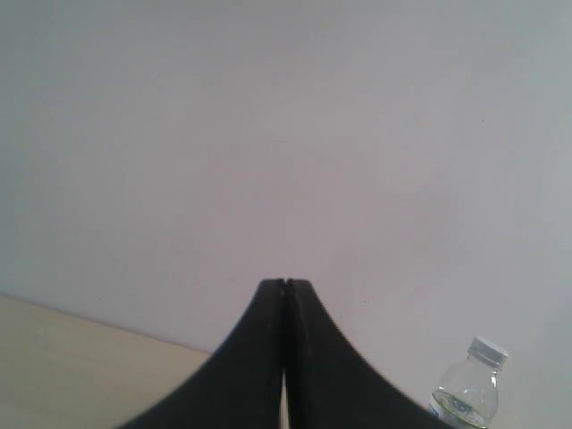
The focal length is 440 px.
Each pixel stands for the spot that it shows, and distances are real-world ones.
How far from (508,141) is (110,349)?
26.34 inches

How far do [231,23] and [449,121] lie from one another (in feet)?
1.173

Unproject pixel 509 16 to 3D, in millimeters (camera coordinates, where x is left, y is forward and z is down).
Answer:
(-338, 665, -267)

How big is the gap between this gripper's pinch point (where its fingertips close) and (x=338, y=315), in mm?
642

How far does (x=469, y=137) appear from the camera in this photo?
0.698 metres

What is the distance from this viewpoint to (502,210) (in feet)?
2.435

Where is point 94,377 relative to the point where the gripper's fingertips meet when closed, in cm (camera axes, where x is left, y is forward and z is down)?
(22.4, 40.0, 18.2)

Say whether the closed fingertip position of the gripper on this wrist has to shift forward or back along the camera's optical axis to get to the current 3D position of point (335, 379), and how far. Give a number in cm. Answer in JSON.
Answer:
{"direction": "back", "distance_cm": 4.8}

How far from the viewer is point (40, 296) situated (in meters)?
0.627

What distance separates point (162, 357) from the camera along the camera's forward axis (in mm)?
623

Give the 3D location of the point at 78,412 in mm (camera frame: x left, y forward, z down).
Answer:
(212, 457, 224)

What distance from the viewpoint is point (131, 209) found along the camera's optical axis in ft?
2.046

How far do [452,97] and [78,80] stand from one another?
53.4 cm

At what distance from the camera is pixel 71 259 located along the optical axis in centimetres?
62.3

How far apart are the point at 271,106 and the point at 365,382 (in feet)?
1.900

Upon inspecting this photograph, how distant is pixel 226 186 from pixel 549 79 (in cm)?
53.3

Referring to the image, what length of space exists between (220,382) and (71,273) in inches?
24.96

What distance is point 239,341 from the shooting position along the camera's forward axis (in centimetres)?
8.4

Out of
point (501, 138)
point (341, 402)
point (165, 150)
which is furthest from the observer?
point (501, 138)

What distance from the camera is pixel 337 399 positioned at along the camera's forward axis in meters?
0.066

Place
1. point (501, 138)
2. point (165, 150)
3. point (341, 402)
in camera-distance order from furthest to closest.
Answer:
point (501, 138) > point (165, 150) > point (341, 402)

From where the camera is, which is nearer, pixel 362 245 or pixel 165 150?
pixel 165 150

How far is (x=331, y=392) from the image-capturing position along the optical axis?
68 millimetres

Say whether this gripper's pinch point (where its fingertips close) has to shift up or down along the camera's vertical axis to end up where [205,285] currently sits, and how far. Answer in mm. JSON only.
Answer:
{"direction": "down", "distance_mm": 106}

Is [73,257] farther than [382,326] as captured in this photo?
No

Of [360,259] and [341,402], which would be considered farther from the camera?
[360,259]

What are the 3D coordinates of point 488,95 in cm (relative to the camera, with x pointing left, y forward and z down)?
(-31.6, 68.7, -15.4)
